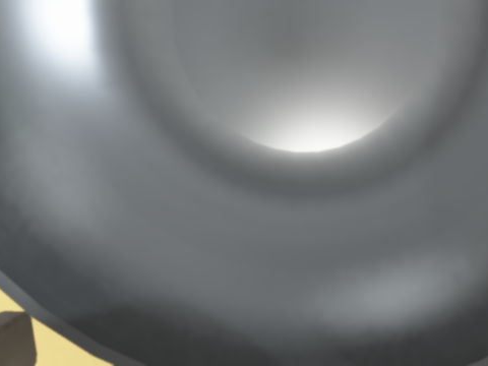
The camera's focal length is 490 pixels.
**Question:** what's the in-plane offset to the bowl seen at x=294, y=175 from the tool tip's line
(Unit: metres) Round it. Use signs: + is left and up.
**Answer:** -0.01, 0.04

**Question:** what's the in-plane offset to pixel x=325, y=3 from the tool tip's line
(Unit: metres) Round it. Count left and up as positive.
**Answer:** -0.02, 0.08

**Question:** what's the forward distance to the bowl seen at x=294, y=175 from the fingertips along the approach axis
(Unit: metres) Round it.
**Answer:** 0.01

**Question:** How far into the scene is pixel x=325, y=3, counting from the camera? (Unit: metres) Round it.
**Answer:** 0.11

